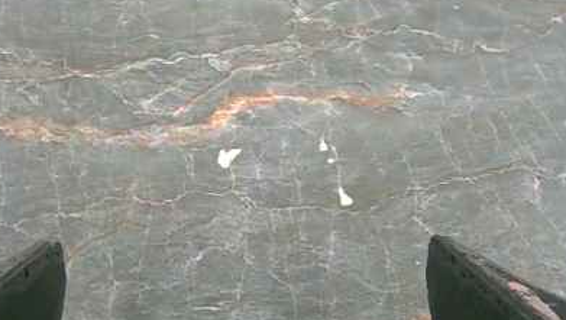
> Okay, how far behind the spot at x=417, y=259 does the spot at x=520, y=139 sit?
About 0.034 m further away.
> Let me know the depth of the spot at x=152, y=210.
About 0.228 m from the camera.
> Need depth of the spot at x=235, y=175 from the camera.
Depth: 0.239 m.
